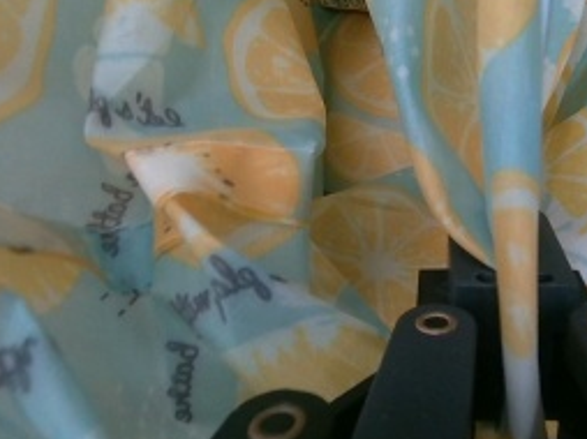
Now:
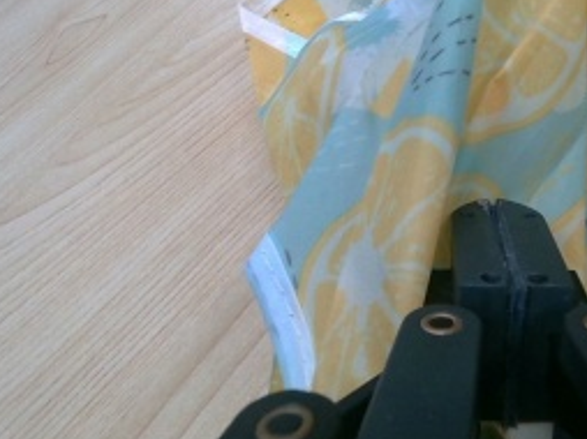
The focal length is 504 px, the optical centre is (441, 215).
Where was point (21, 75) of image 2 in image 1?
out of view
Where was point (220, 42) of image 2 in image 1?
out of view
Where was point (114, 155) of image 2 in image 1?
out of view
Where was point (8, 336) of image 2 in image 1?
out of view
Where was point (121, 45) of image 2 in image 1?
out of view
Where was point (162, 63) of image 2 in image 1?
out of view
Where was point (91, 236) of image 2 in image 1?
out of view
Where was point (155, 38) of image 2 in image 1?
out of view
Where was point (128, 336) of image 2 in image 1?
out of view
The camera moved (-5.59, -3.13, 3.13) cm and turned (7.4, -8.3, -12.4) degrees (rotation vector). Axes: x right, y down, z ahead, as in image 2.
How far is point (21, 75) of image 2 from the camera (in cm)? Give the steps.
Same point in image 1: out of view, so can't triangulate
Estimated depth ≈ 21.0 cm
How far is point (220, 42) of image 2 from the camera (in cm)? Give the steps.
Same point in image 1: out of view, so can't triangulate
Estimated depth ≈ 19.7 cm
